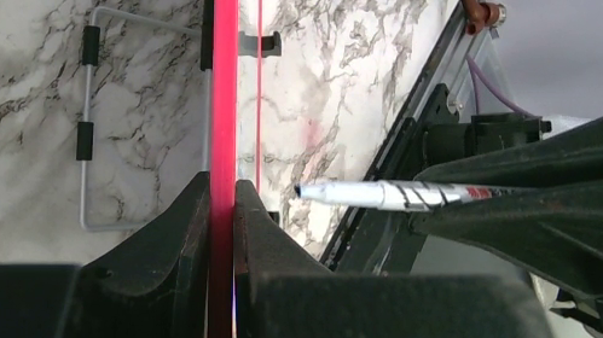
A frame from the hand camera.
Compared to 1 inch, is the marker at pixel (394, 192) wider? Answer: No
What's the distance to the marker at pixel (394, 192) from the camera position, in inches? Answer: 6.4 inches
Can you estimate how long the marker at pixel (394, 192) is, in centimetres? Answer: 6.5 centimetres
